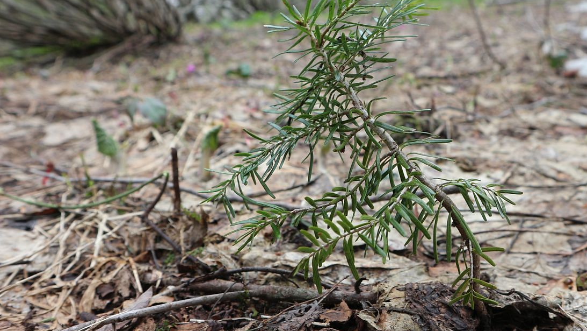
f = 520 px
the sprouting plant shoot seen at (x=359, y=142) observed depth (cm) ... 29.1
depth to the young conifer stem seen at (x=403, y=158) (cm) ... 27.8
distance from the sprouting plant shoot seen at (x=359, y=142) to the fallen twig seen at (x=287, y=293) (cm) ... 11.9
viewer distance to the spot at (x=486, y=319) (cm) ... 31.9
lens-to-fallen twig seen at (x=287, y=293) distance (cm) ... 34.2
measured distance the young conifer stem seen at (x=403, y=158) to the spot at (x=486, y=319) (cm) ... 11.9
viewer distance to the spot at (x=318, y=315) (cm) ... 32.7
